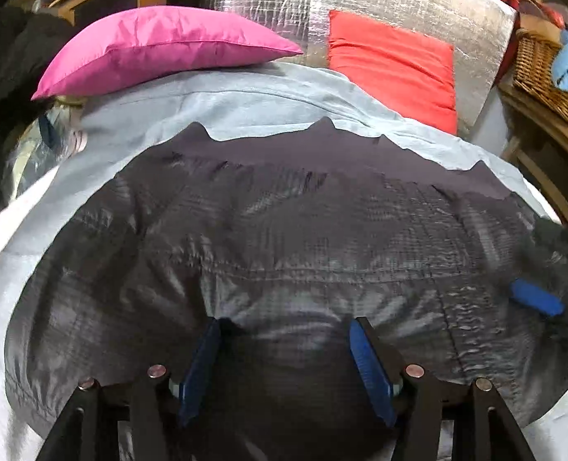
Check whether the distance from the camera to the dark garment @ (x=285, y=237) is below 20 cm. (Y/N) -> Y.
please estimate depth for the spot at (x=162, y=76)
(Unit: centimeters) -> 33.4
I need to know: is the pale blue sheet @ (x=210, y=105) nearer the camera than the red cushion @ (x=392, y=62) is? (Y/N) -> Y.
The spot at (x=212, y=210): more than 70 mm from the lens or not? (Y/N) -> Y.
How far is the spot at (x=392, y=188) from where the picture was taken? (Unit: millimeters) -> 187
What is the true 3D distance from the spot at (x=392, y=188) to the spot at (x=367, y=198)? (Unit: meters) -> 0.033
